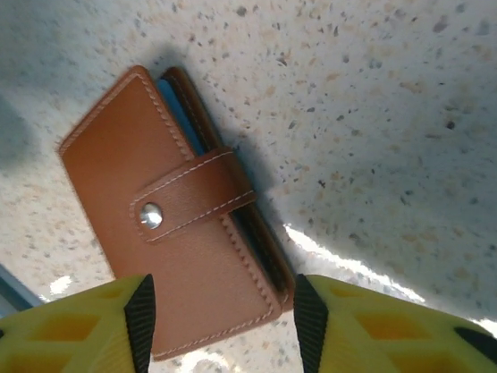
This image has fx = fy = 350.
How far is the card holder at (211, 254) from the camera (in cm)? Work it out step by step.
Real size ≈ 10.3 cm
Edge pixels: (115, 85), (231, 334)
Size in the image = sqrt((231 - 115)^2 + (334 - 85)^2) = 275 px
Depth = focal length * real size / size in the image = 350 * 10.3 / 275 = 13.1 cm
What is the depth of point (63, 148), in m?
0.159
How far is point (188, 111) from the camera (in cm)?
13.5
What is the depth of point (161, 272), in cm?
13.7
